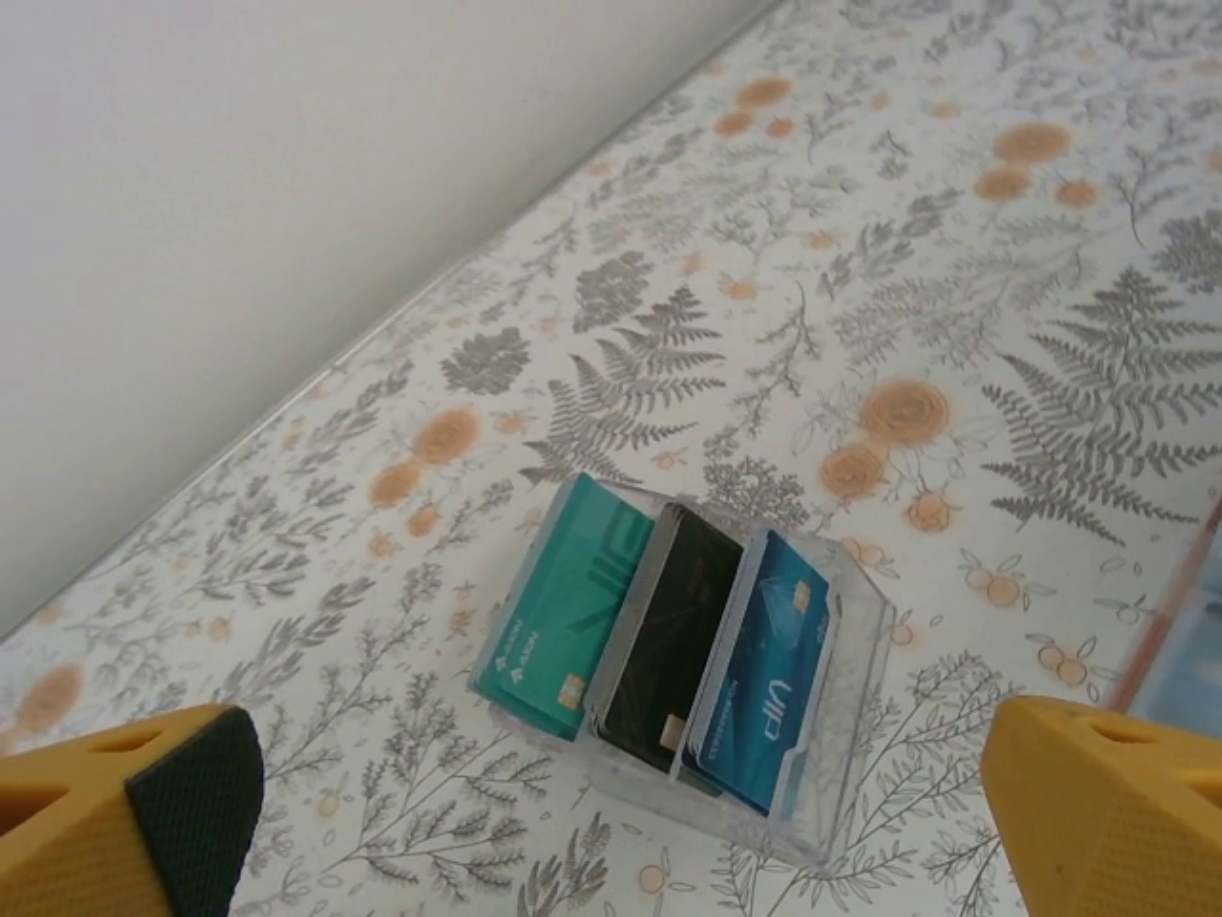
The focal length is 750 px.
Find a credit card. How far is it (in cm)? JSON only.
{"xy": [757, 686], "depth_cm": 26.2}
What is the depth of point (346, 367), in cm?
51.8
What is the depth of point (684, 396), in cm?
40.7
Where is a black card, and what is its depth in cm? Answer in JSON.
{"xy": [642, 721], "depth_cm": 25.3}
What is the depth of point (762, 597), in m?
0.271
